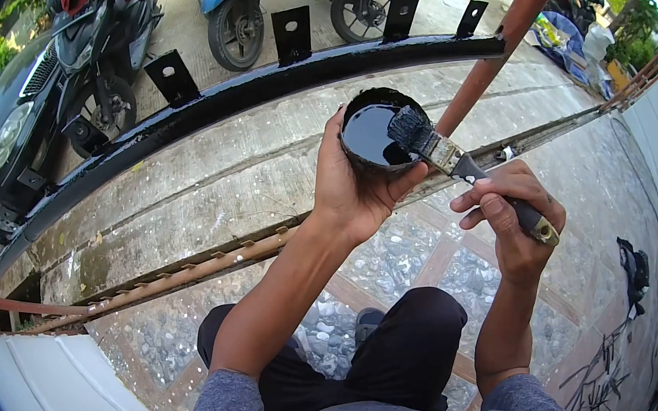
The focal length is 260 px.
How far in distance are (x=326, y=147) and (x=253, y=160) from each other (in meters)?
0.859

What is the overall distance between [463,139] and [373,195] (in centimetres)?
100.9

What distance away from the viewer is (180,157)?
1.038 m

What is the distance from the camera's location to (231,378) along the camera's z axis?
22.3 centimetres

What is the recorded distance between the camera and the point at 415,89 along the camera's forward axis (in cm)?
116.6

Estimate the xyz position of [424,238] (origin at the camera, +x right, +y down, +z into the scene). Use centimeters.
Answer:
(32.5, 11.2, 82.9)

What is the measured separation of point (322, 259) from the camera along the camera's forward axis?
0.758ft

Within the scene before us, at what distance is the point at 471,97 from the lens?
0.388 m

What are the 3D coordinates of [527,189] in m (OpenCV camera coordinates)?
(0.143, -0.012, 0.144)

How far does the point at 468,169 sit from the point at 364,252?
0.668 meters

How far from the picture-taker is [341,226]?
0.224 metres

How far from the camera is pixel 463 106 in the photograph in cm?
41.8

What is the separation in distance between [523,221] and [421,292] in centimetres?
23.4

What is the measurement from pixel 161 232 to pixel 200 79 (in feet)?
3.027

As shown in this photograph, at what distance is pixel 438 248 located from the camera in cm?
80.3

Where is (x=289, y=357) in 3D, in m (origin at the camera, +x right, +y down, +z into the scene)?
(-0.074, 0.273, 0.399)

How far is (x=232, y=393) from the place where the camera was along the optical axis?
20.4 centimetres
